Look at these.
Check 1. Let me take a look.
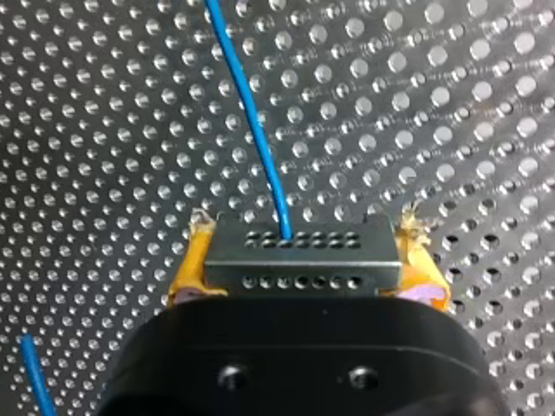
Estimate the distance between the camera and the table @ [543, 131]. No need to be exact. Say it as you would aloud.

Twenty-five centimetres.

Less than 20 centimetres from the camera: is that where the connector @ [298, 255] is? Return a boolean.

True

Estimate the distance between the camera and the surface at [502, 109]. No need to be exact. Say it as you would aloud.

Twenty-five centimetres.

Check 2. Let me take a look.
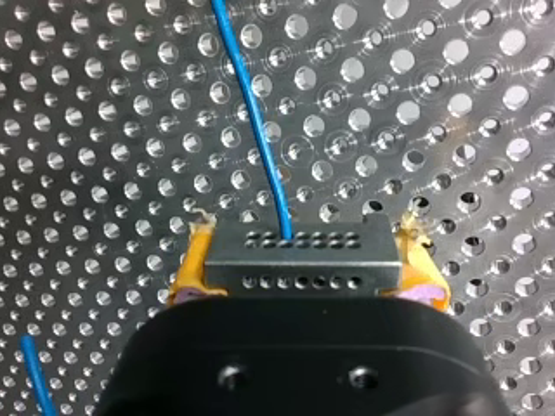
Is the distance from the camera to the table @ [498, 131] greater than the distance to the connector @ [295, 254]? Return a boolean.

True

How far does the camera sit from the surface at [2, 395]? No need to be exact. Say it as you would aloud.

Thirty-seven centimetres.

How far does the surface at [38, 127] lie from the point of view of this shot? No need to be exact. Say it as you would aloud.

Twenty-seven centimetres.

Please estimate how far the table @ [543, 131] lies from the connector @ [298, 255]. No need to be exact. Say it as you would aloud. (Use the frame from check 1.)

Nineteen centimetres.

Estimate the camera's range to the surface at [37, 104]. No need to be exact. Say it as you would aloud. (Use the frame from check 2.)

Twenty-six centimetres.

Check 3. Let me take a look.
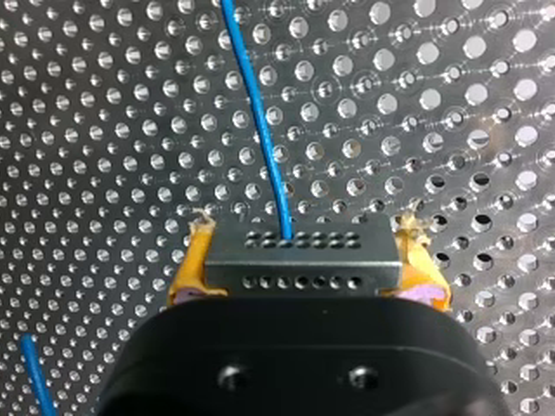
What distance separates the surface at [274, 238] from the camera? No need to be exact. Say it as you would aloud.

Thirteen centimetres.

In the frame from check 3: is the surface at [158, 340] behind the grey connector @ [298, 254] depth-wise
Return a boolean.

False

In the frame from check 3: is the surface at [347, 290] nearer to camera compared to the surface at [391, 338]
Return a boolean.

False

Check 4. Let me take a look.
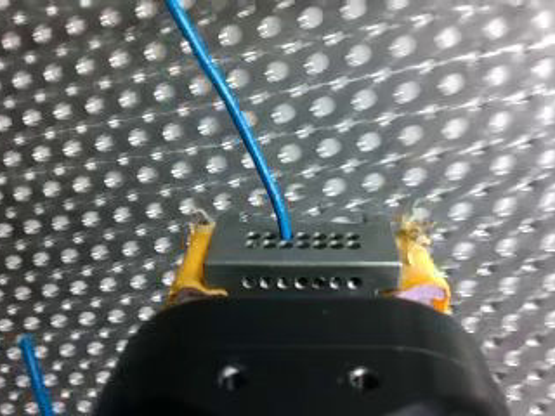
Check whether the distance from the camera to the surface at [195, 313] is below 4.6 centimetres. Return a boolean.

False

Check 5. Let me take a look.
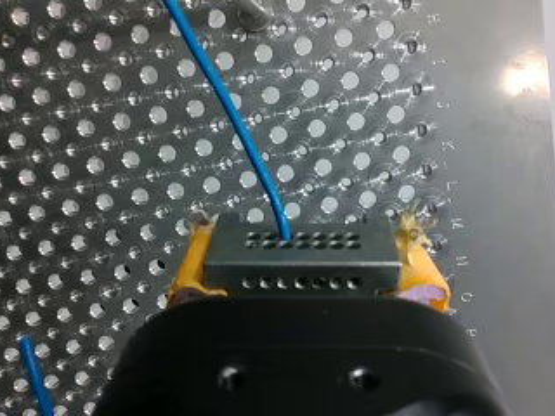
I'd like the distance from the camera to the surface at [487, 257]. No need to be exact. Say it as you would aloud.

Twenty-seven centimetres.

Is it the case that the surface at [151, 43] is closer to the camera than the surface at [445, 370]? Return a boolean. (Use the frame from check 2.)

False

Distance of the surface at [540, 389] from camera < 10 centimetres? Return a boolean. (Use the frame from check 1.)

False

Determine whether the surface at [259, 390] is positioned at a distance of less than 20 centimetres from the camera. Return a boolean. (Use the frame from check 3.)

True

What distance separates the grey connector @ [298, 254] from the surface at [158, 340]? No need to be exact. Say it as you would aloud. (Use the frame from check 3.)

Five centimetres.

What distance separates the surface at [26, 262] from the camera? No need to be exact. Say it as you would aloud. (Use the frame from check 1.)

Forty-two centimetres.

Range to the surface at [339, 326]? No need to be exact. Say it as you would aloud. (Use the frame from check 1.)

Eight centimetres.

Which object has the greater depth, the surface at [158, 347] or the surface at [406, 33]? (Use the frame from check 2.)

The surface at [406, 33].

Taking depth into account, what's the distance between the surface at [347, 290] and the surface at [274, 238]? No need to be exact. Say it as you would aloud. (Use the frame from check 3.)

Two centimetres.

